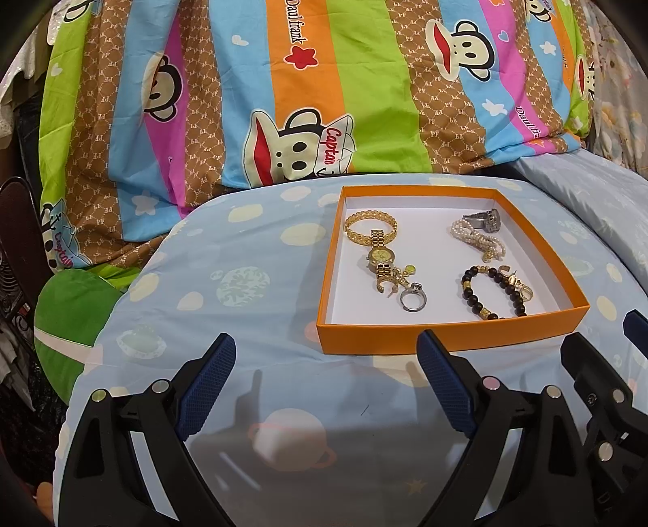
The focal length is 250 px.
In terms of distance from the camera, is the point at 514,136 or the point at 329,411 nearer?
the point at 329,411

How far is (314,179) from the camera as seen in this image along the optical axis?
0.42 meters

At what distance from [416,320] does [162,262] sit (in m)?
0.29

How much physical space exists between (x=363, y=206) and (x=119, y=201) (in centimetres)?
48.2

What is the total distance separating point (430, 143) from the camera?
1.338 feet

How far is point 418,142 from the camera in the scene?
402 mm

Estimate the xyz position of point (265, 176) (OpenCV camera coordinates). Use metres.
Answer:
(-0.110, -0.163, 0.440)

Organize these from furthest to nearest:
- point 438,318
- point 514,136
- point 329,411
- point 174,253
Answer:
point 514,136
point 174,253
point 438,318
point 329,411

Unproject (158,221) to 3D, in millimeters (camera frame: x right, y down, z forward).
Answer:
(-359, -91, 451)

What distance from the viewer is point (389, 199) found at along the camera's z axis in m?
0.29

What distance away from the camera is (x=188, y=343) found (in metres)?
0.17

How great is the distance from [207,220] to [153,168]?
25.6 centimetres

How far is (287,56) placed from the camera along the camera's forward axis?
14.50 inches

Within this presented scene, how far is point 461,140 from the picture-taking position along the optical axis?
1.270 ft

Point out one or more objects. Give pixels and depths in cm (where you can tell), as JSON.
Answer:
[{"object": "gold bangle", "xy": [371, 227]}, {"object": "orange box lid", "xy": [446, 339]}, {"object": "striped cartoon-monkey blanket", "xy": [284, 101], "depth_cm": 39.0}, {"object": "gold watch", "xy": [379, 256], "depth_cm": 21.0}, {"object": "black bead bracelet", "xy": [492, 292]}, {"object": "silver watch", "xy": [484, 219], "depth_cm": 24.2}]

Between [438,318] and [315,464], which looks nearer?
[315,464]

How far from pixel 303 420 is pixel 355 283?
0.12 metres

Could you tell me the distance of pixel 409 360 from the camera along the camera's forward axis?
144 millimetres
